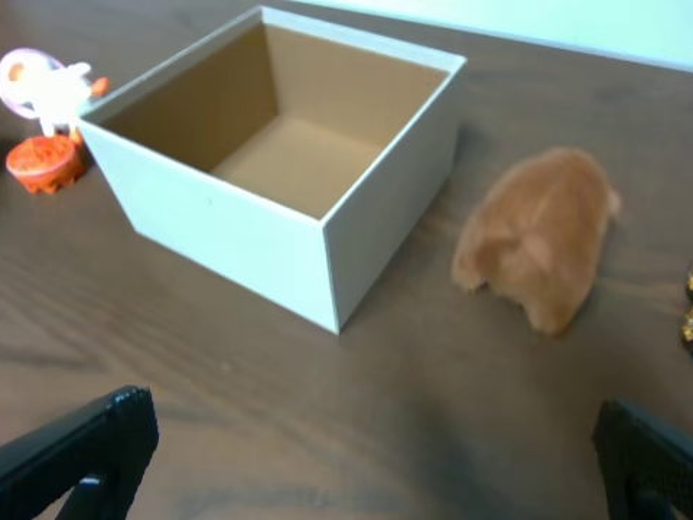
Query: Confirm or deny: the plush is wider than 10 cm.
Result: no
